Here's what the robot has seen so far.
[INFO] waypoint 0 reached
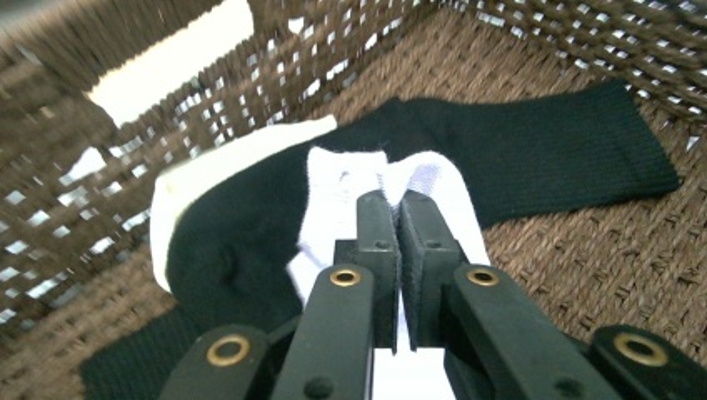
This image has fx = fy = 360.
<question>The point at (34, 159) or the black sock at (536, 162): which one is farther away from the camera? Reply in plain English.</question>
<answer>The black sock at (536, 162) sits farther back.</answer>
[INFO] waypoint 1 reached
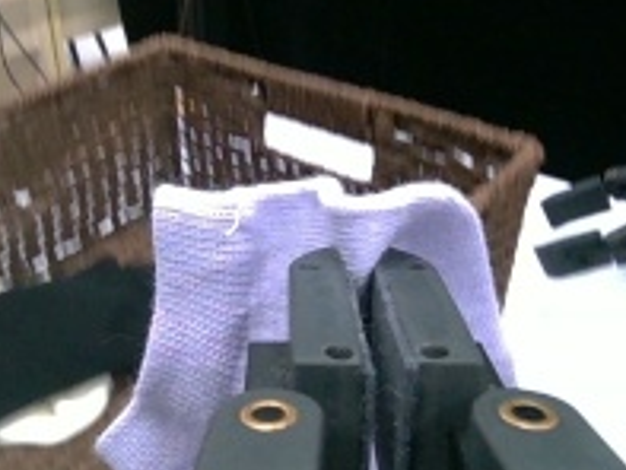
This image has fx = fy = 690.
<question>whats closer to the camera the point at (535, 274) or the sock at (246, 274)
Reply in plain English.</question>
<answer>It's the sock at (246, 274).</answer>
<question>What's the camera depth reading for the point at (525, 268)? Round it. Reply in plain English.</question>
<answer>Depth: 47 centimetres.</answer>
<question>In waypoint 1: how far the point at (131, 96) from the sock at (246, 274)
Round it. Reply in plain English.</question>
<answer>37 centimetres</answer>
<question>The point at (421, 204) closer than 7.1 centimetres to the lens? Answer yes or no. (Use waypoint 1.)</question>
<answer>no</answer>
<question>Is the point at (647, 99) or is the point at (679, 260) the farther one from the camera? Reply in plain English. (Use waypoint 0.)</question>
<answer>The point at (647, 99) is the farther one.</answer>
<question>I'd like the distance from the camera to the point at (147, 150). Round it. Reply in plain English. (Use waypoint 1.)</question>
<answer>Approximately 47 centimetres.</answer>
